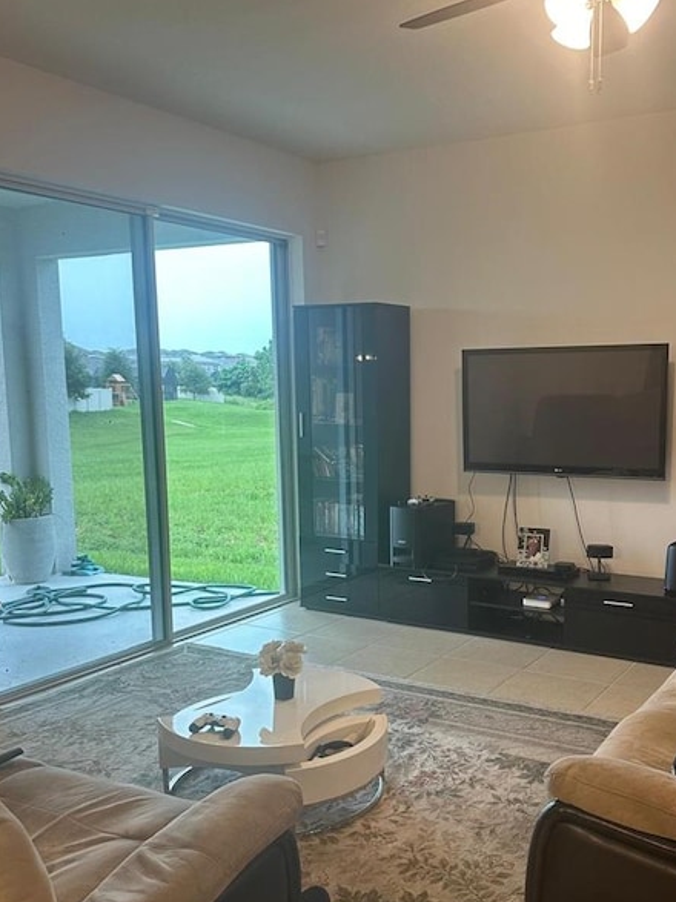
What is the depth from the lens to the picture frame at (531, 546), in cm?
528.9
